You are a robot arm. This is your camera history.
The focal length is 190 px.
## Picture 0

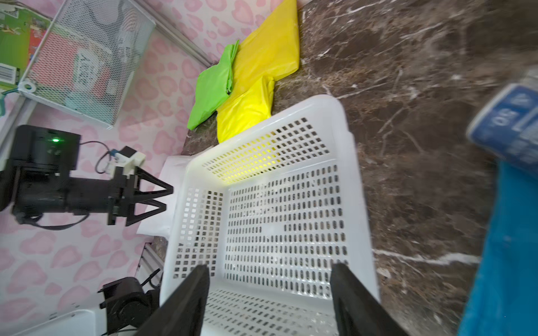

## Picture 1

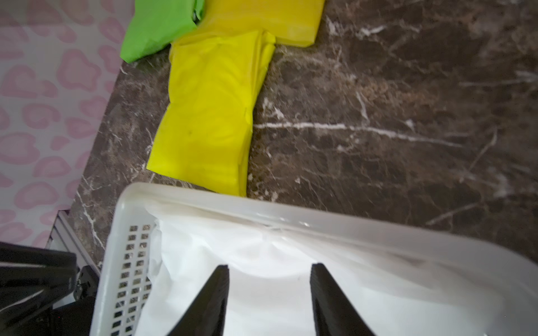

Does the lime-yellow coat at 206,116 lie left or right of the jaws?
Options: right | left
left
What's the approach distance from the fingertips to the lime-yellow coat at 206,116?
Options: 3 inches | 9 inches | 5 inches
9 inches
